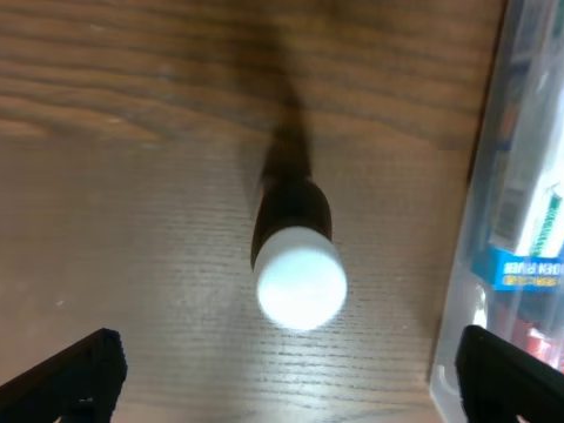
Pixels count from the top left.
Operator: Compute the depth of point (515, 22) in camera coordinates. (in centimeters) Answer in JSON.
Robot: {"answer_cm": 20.2}
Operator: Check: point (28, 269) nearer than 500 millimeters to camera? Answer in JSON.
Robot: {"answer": true}
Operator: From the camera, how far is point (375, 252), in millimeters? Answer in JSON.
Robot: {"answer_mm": 240}
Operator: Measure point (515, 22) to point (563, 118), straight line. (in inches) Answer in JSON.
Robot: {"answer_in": 2.8}
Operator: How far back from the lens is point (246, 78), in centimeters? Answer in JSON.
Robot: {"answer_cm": 21.1}
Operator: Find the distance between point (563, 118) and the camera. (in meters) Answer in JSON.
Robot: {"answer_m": 0.163}
